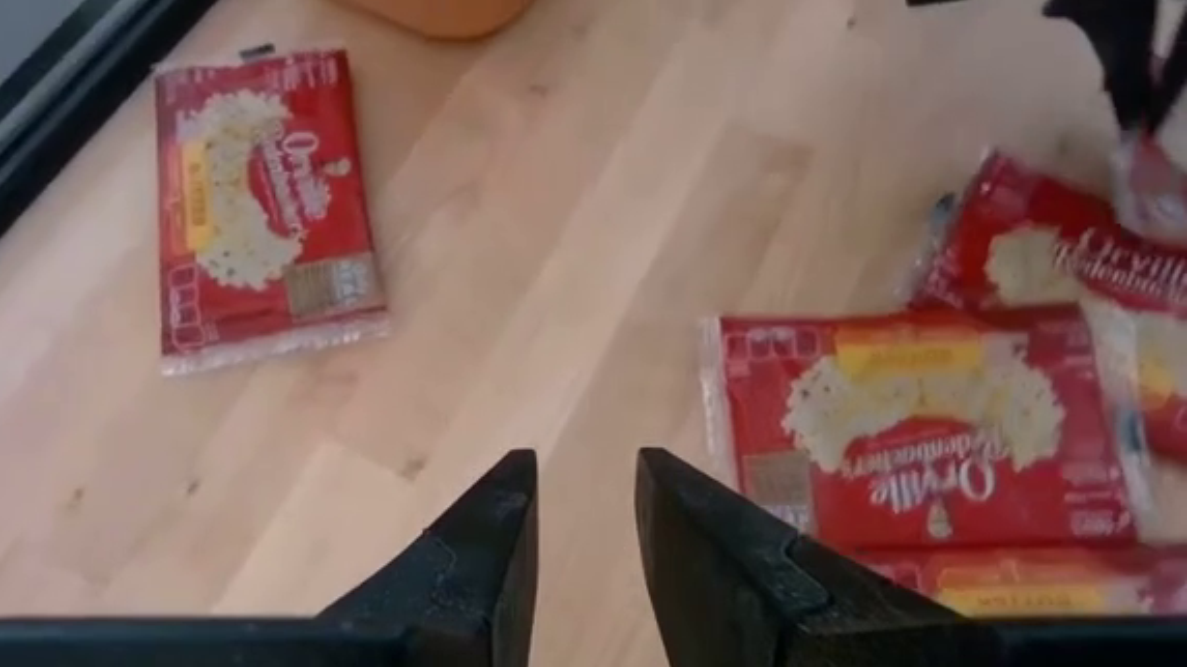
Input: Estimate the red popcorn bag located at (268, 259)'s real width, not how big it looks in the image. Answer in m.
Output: 0.099m
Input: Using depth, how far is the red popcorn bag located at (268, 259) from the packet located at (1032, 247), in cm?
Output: 36.1cm
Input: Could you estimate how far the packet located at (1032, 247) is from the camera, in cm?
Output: 31.3cm
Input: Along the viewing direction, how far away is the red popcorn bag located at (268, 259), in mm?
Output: 315mm
